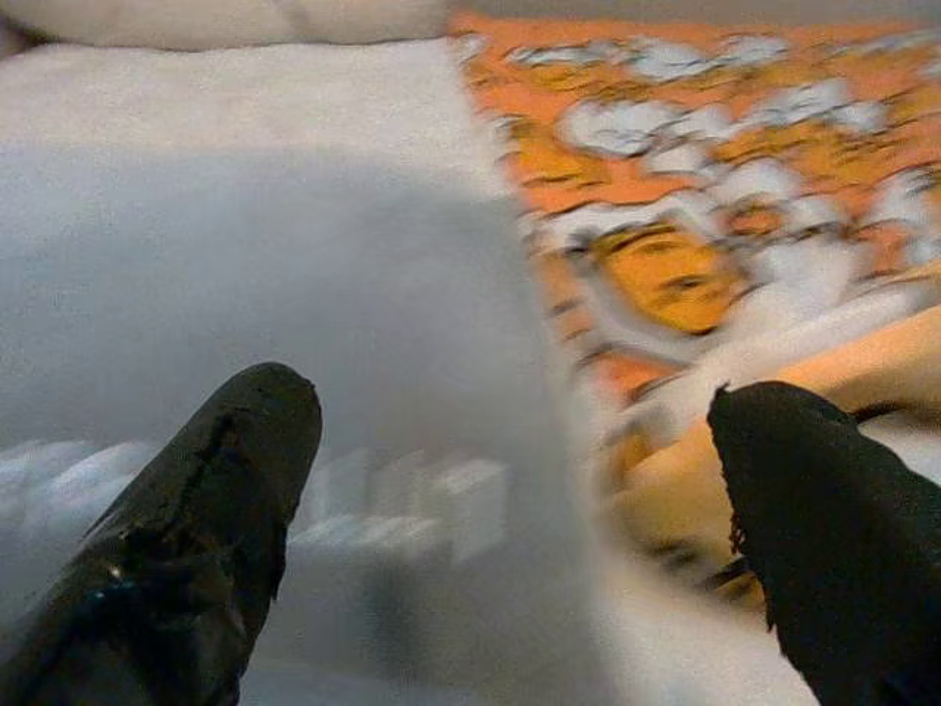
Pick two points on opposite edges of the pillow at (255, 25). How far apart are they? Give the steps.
Actual span ≈ 66.7 cm
Edge pixels: (21, 25), (444, 25)
Span in the image = 444 - 21 = 423 px
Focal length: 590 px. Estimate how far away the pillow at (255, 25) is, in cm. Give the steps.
Depth = focal length * actual span / span in the image = 590 * 66.7 / 423 = 93.0 cm
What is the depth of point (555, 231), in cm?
46.3
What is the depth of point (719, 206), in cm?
47.9
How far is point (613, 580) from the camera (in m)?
0.24
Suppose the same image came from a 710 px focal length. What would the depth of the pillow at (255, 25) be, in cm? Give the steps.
Depth = focal length * actual span / span in the image = 710 * 66.7 / 423 = 112.0 cm
